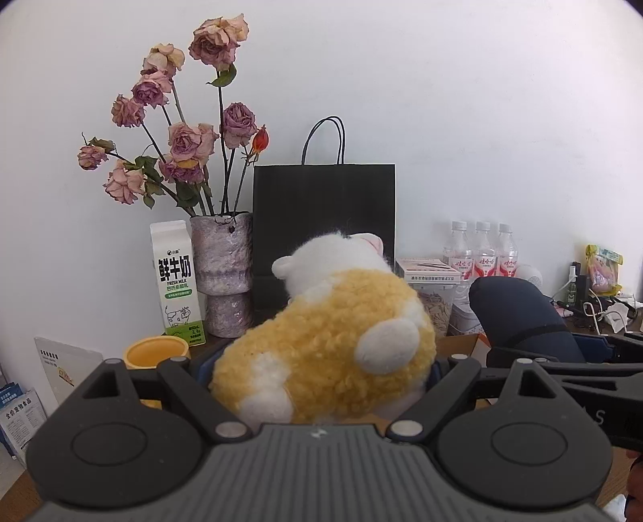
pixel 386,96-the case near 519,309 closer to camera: The case near 519,309
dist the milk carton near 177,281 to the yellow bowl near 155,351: 0.152 m
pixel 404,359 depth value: 0.092 m
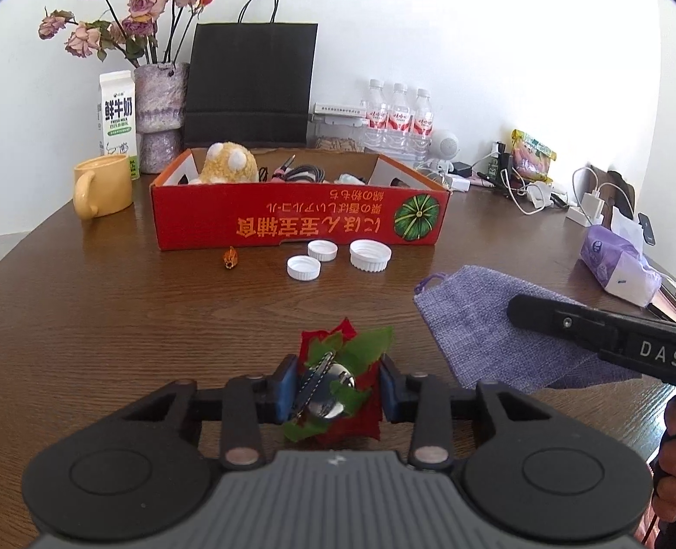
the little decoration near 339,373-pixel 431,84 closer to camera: The little decoration near 339,373
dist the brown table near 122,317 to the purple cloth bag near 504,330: 0.269 m
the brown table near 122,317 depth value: 0.213 m
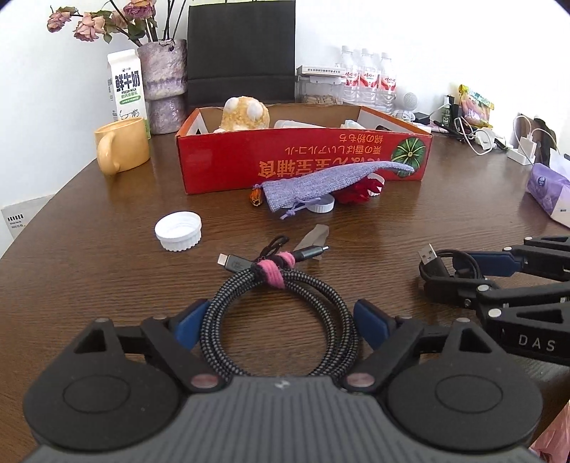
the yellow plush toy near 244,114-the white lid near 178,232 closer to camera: The white lid
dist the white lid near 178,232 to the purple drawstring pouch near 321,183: 0.133 m
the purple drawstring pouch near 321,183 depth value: 0.239 m
